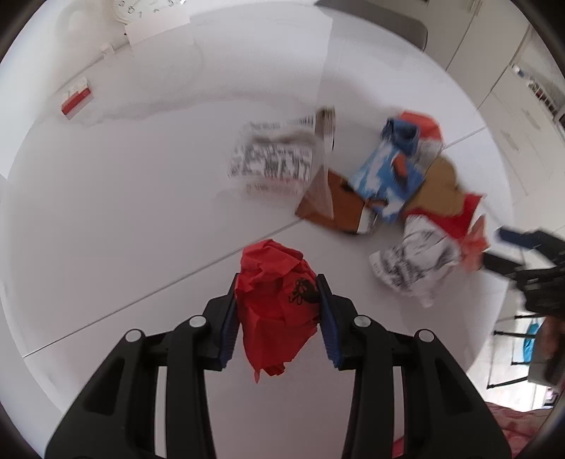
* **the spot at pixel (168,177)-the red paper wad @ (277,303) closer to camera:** the red paper wad @ (277,303)
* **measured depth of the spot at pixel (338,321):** 74 millimetres
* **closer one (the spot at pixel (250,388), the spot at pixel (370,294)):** the spot at pixel (250,388)
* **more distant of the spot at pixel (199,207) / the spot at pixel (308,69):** the spot at pixel (308,69)
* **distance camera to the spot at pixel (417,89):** 273 millimetres
